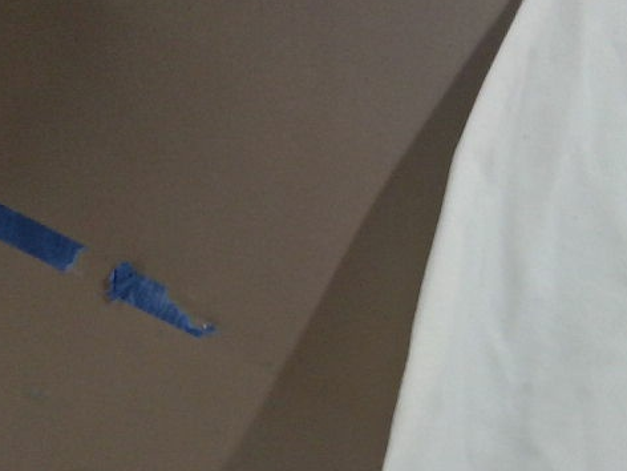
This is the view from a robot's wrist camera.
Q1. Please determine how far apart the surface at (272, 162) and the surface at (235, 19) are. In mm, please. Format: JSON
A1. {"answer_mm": 46}

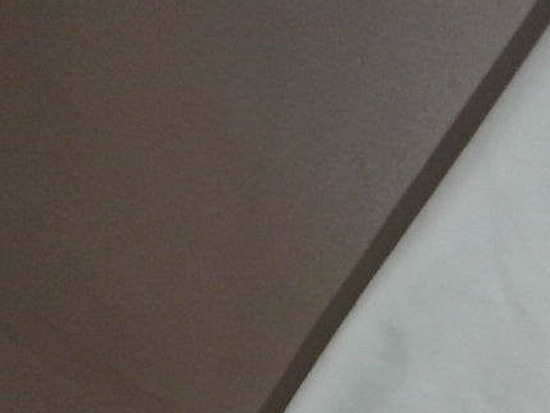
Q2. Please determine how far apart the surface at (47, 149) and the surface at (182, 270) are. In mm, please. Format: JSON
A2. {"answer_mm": 47}

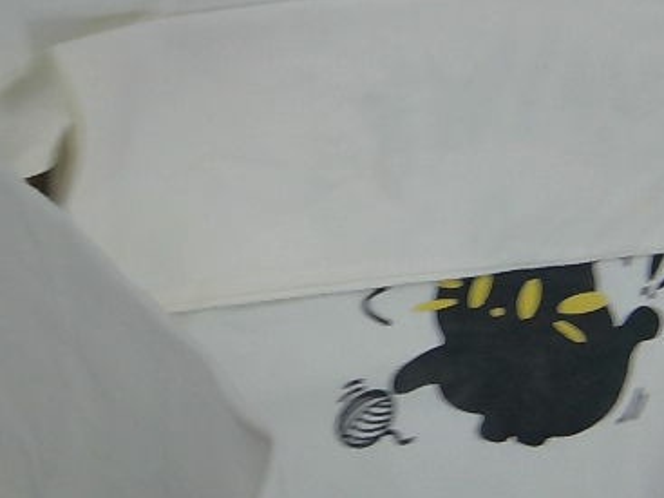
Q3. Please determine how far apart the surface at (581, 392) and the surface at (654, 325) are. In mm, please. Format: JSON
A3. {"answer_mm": 51}

